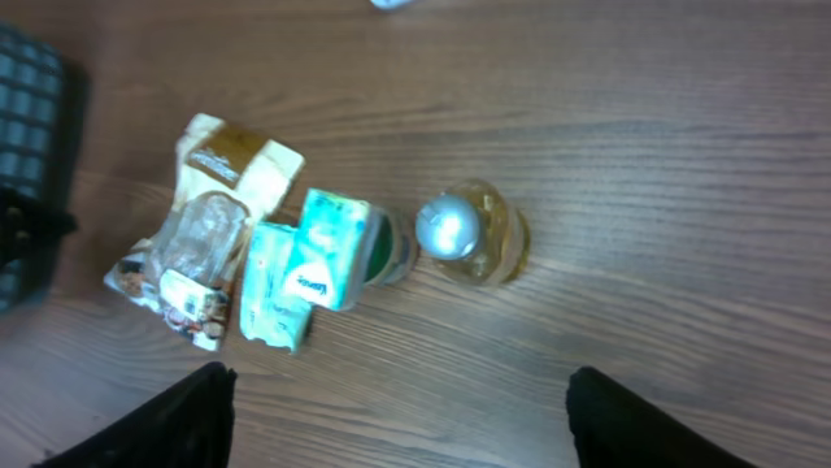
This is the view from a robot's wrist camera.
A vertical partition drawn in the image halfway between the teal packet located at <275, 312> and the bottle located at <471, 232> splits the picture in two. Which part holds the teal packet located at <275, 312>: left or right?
Left
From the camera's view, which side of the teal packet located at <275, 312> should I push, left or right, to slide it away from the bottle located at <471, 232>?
Right
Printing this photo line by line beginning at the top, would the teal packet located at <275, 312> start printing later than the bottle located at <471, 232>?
Yes
